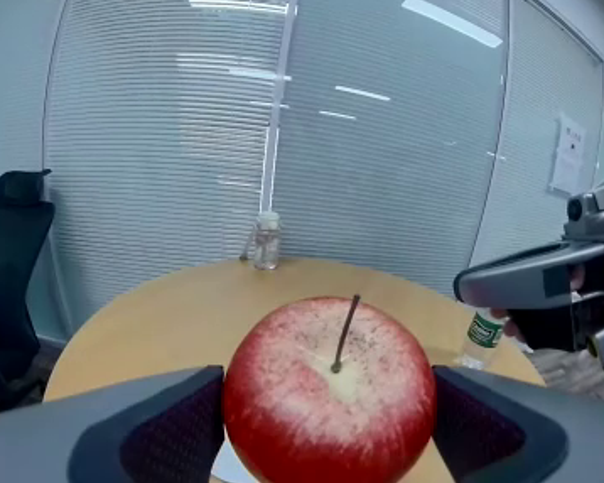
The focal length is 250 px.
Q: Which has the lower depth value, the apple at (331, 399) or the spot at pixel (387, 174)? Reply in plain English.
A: Between the apple at (331, 399) and the spot at pixel (387, 174), the one more in the foreground is the apple at (331, 399).
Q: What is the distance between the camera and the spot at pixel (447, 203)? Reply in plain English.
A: The spot at pixel (447, 203) appears at a camera distance of 106.8 centimetres.
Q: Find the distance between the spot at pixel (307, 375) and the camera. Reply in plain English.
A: Judging by eye, the spot at pixel (307, 375) is 6.0 centimetres from the camera.
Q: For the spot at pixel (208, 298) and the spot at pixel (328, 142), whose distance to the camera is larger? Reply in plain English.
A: In this photo, of the spot at pixel (208, 298) and the spot at pixel (328, 142), the more distant one is the spot at pixel (328, 142).
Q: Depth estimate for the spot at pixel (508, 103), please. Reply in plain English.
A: Judging by eye, the spot at pixel (508, 103) is 95.3 centimetres from the camera.
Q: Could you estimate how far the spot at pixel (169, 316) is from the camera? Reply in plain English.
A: Along the camera's viewing axis, the spot at pixel (169, 316) is 50.0 centimetres out.
